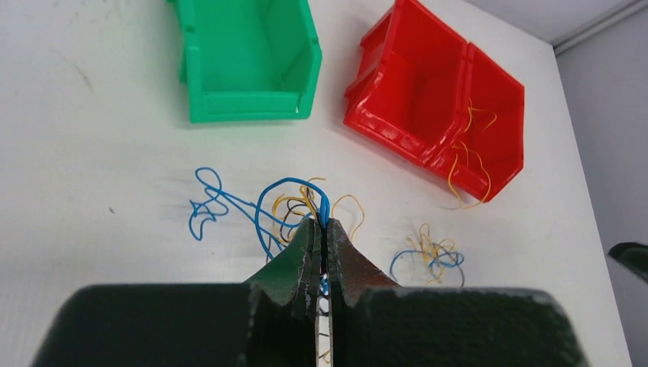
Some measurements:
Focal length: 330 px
**Tell me how far into the scene the spot at [287, 206] sits, measured from the camera. Use mm.**
About 347 mm

**What distance is the spot at [203, 39] from the camera at (mm)?**
About 347 mm

**depth of the spot at [337, 97]
Use mm.**
About 414 mm

**600 mm — is the spot at [277, 127] closer than that to the camera?**
Yes

